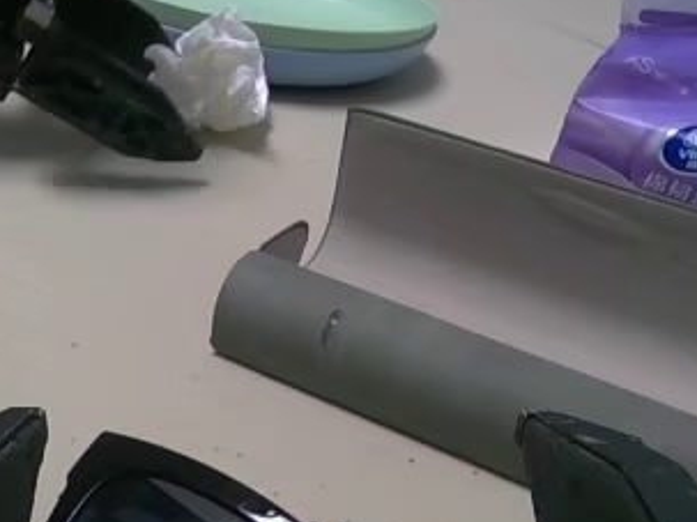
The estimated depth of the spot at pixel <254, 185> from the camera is 36.2 cm.
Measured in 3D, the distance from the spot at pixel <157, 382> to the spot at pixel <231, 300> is 3.1 cm.
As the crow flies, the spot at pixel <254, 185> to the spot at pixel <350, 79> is 12.2 cm.
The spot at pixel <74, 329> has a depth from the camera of 25.1 cm.
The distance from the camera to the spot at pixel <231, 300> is 25.2 cm.
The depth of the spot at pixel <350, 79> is 46.3 cm.
